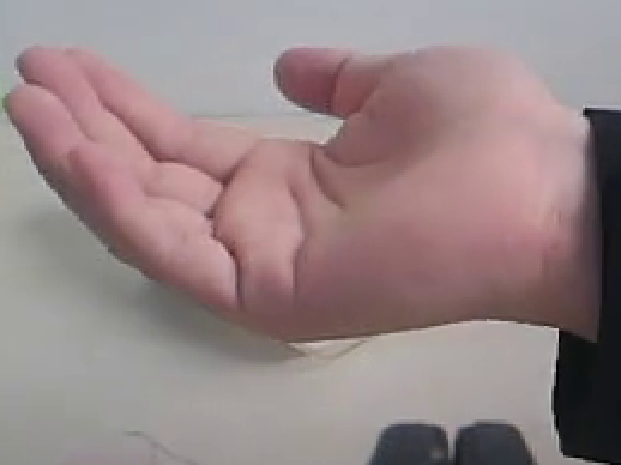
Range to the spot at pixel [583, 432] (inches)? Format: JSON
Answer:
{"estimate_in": 10.4}
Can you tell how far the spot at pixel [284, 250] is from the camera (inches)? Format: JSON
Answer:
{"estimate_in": 10.7}
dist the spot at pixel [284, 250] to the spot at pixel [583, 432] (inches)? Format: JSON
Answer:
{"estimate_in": 3.1}
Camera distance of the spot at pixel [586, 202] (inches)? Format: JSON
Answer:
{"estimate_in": 10.0}
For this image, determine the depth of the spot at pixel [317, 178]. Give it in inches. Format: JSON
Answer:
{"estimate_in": 11.3}
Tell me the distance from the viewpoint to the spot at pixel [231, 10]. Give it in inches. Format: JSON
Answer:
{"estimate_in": 26.9}
